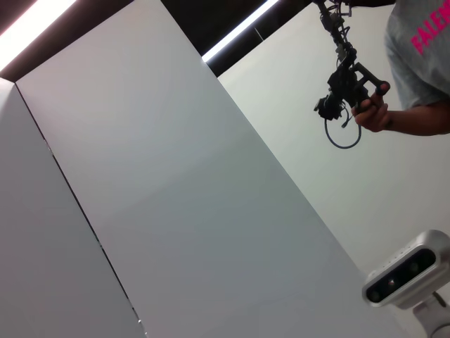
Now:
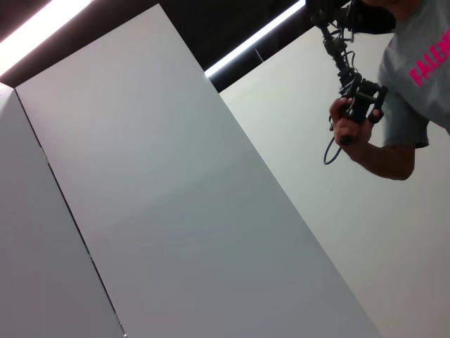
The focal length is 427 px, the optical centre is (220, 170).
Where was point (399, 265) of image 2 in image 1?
[407, 238]
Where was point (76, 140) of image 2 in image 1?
[78, 131]
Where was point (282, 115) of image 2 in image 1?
[284, 94]
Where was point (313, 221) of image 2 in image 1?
[320, 198]
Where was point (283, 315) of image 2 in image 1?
[290, 291]
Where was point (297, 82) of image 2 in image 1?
[298, 59]
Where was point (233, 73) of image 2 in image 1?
[234, 54]
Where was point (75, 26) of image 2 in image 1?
[72, 15]
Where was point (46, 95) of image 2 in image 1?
[46, 87]
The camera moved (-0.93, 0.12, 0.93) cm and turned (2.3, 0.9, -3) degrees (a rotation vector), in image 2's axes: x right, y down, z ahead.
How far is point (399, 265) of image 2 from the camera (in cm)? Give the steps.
Match in image 1: (407, 238)
Lens distortion: small
Corrected for the turn = (407, 238) rotated by (-2.3, -0.9, 3) degrees = (396, 265)
Disparity in x = 396 - 399 = -3 px, too small to triangulate
Depth ~ 243.2 cm
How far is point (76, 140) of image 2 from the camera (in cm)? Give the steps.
Match in image 1: (78, 131)
Lens distortion: small
Corrected for the turn = (78, 131) rotated by (-2.3, -0.9, 3) degrees = (73, 141)
Disparity in x = 73 - 76 = -3 px, too small to triangulate
Depth ~ 103.7 cm
